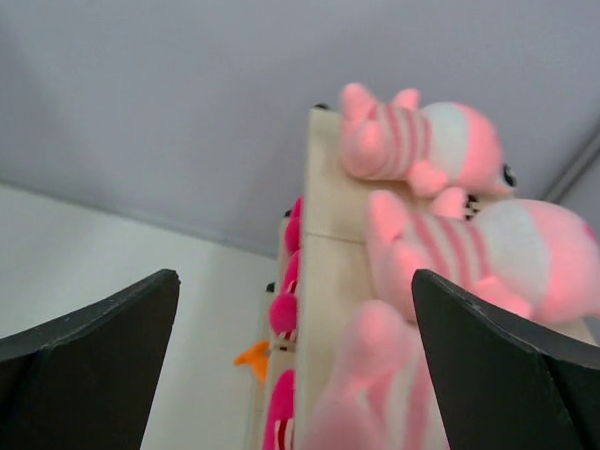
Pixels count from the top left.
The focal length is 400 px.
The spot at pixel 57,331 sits 9 cm from the camera.
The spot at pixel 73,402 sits 8 cm from the camera.
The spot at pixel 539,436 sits 7 cm from the camera.
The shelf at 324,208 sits 37 cm from the camera.
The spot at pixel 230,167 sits 78 cm from the camera.
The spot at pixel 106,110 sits 74 cm from the camera.
